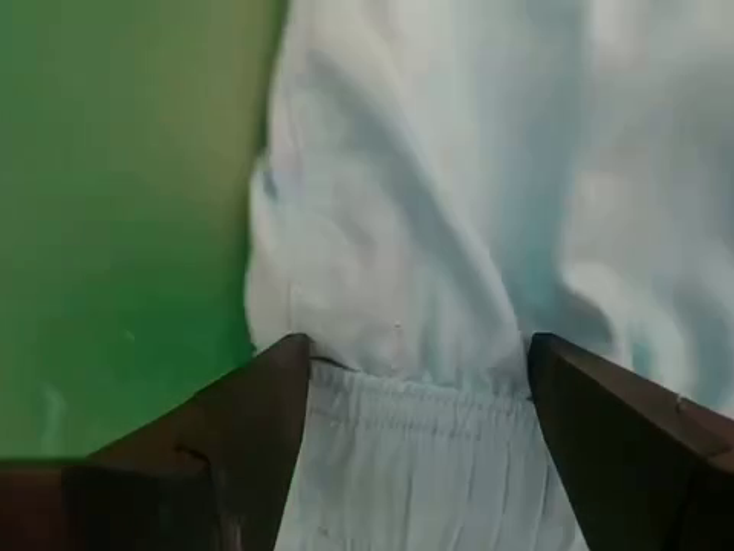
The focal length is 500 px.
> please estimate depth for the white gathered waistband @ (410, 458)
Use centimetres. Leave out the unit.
11.0
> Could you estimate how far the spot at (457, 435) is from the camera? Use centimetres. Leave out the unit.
11.0
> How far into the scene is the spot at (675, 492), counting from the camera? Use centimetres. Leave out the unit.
6.4
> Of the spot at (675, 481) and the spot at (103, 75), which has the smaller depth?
spot at (675, 481)
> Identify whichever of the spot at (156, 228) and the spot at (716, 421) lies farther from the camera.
spot at (156, 228)
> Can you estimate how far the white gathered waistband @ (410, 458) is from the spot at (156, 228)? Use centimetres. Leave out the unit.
8.0
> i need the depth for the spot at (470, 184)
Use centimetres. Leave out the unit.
11.1
